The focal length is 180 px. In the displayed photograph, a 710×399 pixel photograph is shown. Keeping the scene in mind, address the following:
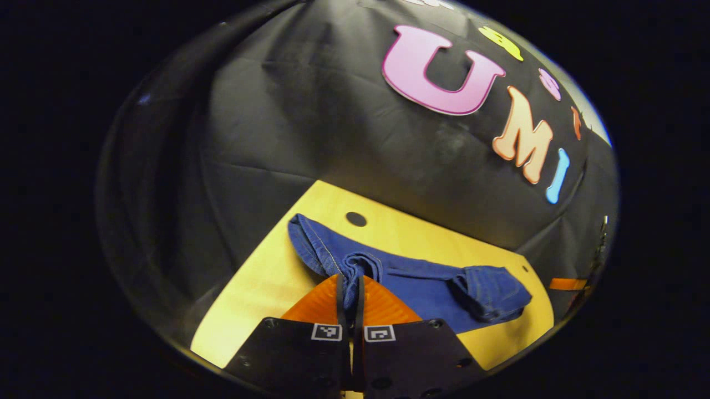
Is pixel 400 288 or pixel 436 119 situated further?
pixel 436 119

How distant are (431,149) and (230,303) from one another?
0.521 m

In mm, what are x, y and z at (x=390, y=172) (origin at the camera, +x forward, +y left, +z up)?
(450, -94, 91)

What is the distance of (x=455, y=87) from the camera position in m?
0.290

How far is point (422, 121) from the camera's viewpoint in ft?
1.182

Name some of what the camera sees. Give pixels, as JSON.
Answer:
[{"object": "jeans", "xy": [421, 288]}]

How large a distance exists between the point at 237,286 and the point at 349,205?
327 millimetres

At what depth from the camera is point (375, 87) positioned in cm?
32.9

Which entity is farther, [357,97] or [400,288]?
[357,97]

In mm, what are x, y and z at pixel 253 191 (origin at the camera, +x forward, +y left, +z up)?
(456, 295, 39)

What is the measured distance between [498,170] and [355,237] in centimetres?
46.5

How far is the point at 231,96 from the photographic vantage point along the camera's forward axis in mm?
302

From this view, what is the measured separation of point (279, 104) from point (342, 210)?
35.1 cm

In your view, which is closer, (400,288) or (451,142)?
(400,288)

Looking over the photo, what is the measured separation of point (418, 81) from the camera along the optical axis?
11.90 inches

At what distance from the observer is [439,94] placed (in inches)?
12.28

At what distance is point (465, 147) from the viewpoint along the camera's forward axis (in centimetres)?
37.6

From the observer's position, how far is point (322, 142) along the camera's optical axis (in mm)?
421
